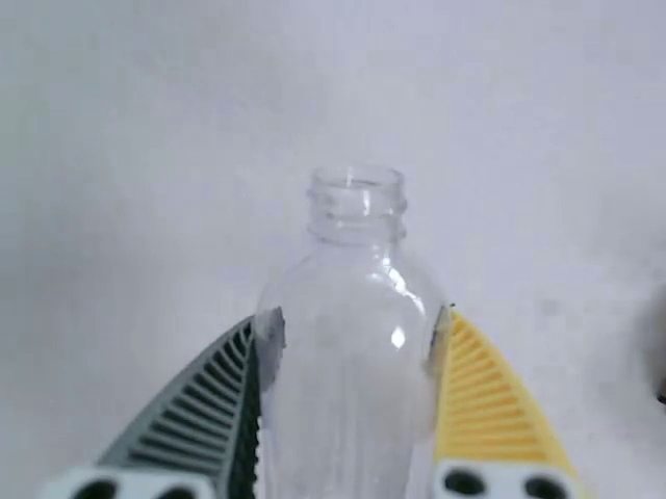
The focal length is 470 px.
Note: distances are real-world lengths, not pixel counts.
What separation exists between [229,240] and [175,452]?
0.491ft

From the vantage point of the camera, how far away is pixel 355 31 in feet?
0.75

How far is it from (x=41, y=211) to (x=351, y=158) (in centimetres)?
14.7

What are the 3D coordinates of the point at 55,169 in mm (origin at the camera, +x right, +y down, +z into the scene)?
(-130, -38, 220)

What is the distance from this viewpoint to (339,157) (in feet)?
0.75

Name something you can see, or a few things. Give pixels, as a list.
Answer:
- open bottle (354, 261)

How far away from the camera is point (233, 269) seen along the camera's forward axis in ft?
0.74

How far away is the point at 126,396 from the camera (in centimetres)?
22.2

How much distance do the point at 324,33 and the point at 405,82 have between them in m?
0.05

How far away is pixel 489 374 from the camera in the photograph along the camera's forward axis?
0.10 m

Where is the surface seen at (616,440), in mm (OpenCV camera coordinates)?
(141, 95, 236)

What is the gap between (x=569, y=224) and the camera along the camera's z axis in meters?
0.24

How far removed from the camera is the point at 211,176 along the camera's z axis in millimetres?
225

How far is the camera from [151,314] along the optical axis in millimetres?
223

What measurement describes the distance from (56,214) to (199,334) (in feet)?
0.28
